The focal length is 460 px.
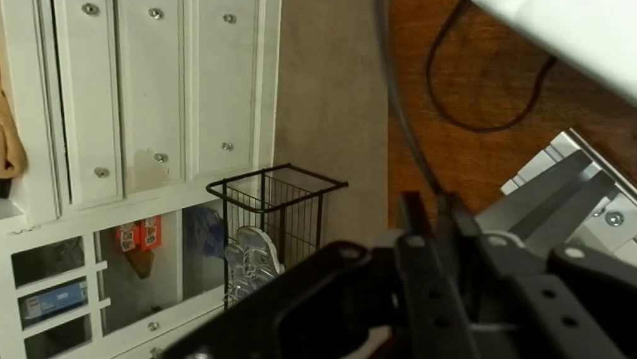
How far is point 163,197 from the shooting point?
1.60 meters

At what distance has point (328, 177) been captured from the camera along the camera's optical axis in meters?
1.71

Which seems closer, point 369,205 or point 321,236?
point 369,205

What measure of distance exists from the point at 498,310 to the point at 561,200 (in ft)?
0.71

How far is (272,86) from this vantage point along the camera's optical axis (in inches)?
70.34

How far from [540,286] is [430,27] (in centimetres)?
43.7

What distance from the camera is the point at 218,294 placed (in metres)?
1.94

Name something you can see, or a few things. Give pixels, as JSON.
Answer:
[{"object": "black cable", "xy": [402, 116]}]

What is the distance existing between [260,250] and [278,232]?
0.787 ft

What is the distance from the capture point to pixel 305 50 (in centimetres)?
167.2

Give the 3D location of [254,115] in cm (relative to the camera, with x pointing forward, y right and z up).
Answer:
(178.0, -24.3, 24.3)

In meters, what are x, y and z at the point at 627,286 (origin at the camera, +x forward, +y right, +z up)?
(0.104, 0.071, -0.025)

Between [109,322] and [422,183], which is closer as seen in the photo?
[422,183]

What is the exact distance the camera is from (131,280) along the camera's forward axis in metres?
1.85

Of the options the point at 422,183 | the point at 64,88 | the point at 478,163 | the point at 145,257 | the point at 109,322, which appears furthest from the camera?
the point at 145,257

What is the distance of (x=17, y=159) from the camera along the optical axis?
1.22 meters

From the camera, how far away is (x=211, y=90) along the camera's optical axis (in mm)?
1611

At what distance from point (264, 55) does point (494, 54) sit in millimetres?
1369
